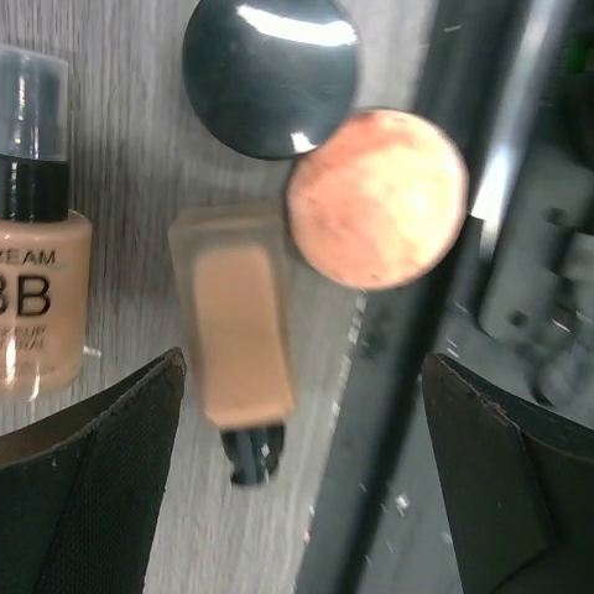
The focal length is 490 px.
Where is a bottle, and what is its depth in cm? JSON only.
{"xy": [16, 248], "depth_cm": 12.5}
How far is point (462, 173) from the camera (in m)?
0.176
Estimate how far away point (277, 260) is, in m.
0.149
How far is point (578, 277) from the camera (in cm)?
17.8
